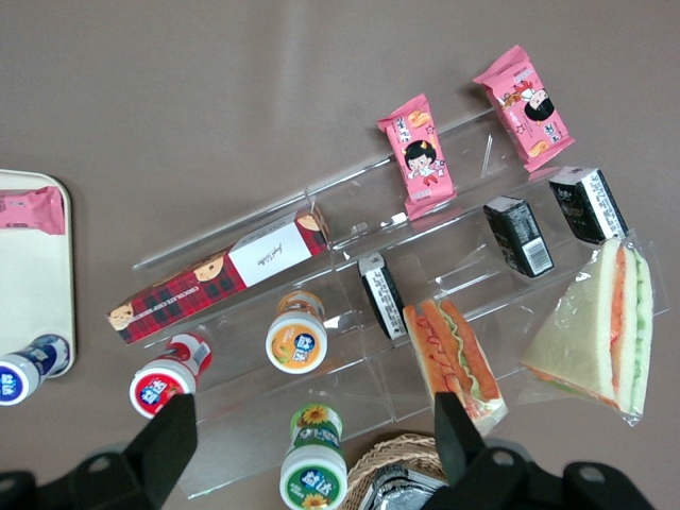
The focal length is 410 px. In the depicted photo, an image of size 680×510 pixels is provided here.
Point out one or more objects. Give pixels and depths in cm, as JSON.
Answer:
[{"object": "hot dog", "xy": [457, 356], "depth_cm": 32.3}, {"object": "sandwich", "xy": [595, 330], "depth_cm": 31.6}]

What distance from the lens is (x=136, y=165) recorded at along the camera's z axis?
1.616 ft

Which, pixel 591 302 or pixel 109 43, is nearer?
pixel 591 302

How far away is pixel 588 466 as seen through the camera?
89 mm

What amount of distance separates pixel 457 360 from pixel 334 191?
26.5cm

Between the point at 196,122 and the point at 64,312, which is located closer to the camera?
the point at 196,122

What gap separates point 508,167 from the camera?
504mm

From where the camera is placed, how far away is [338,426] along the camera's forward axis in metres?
0.39

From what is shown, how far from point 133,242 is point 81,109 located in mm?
166

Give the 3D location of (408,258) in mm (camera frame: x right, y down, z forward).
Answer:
(81, 4, 524)

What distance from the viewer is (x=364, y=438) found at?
57.7 centimetres

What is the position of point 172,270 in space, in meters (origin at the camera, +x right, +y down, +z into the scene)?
(-0.218, 0.019, 0.517)

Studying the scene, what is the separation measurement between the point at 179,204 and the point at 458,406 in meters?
0.46

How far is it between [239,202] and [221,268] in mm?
126

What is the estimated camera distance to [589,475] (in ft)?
0.29

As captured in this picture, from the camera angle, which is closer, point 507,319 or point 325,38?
point 325,38

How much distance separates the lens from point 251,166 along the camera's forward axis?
49.6 cm

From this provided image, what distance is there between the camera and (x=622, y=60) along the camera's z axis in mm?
481
